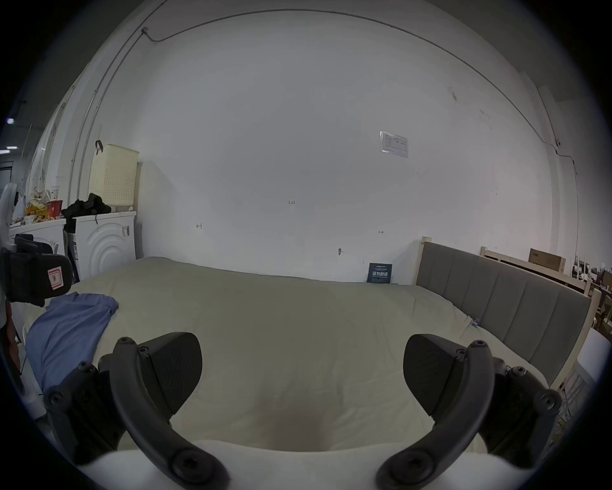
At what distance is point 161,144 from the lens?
40.32 inches

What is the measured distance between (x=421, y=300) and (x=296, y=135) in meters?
1.248

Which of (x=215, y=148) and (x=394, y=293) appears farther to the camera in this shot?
(x=215, y=148)

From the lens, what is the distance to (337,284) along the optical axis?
3.532ft

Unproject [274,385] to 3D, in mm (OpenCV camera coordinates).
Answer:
(-72, 323, 338)

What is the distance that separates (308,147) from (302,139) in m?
0.070

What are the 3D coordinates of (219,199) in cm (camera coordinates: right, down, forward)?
(-58.4, -30.9, 111.4)

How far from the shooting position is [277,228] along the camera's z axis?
3.774ft

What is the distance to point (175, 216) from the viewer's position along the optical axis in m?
1.120

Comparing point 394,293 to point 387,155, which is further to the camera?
point 387,155

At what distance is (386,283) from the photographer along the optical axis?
3.759 ft

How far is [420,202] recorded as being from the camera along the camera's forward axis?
44.50 inches

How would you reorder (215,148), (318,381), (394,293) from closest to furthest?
(318,381) → (394,293) → (215,148)

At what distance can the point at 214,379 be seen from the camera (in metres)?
0.313

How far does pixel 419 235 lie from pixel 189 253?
168.8 centimetres

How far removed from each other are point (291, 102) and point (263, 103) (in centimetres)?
19.4

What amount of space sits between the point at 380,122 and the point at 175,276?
5.428 ft

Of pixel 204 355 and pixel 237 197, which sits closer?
pixel 204 355

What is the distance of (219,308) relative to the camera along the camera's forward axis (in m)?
0.634

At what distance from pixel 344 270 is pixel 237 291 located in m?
0.700

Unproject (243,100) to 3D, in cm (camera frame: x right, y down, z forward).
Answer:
(-45.2, -104.9, 100.2)

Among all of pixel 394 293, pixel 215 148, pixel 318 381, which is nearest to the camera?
pixel 318 381

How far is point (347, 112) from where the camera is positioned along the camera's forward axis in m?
1.032
